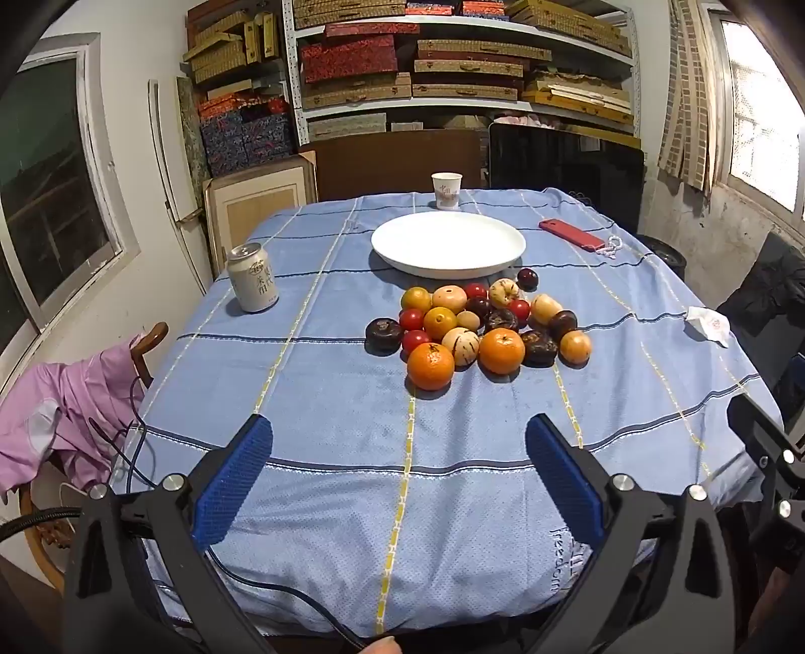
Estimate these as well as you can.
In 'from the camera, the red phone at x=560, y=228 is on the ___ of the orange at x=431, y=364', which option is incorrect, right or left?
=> left
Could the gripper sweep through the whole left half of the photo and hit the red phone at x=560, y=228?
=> no
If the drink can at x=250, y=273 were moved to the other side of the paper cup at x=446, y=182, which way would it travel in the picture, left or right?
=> right
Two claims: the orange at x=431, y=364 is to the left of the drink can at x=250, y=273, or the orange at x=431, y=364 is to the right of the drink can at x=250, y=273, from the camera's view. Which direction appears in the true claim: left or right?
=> right
